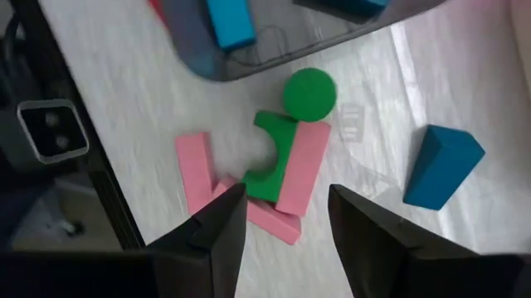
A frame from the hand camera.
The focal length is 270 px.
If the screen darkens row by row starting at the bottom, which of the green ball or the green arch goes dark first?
the green arch
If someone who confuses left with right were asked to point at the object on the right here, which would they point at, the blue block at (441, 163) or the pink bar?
the pink bar
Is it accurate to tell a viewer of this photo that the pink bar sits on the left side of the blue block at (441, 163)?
yes
